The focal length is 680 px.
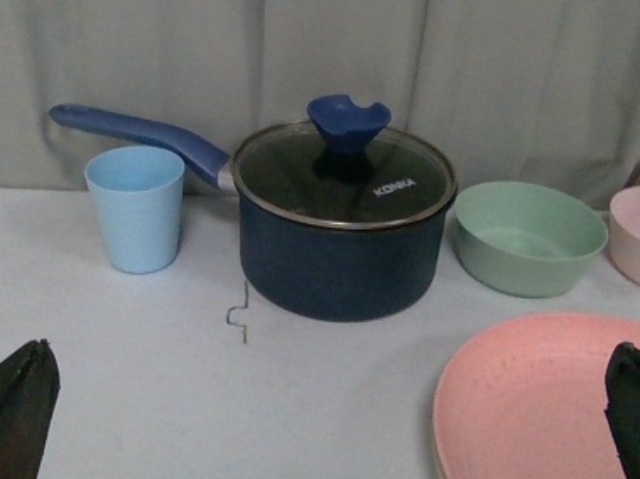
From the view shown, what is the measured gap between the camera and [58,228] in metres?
0.586

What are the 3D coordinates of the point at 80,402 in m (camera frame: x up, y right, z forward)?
(-0.105, -0.154, 0.425)

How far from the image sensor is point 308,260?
47.7cm

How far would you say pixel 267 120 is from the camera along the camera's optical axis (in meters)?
0.580

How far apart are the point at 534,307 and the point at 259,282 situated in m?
0.215

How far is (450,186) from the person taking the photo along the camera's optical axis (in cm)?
51.0

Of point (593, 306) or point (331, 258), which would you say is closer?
point (331, 258)

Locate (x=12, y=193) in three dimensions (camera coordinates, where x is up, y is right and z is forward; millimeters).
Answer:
(45, -300, 631)

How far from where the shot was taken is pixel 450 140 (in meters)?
0.607

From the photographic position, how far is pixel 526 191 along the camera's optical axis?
0.625 m

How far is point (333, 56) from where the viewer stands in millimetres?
553

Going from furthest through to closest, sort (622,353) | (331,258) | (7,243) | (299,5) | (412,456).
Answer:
(7,243) → (299,5) → (331,258) → (412,456) → (622,353)

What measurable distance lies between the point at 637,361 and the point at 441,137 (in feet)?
1.702

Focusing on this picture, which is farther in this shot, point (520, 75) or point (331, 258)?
point (520, 75)

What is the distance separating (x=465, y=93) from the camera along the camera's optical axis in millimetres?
576

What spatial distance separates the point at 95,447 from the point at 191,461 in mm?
59

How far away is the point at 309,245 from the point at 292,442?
0.131 metres

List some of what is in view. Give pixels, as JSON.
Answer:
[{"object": "pink plate", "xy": [561, 449]}]
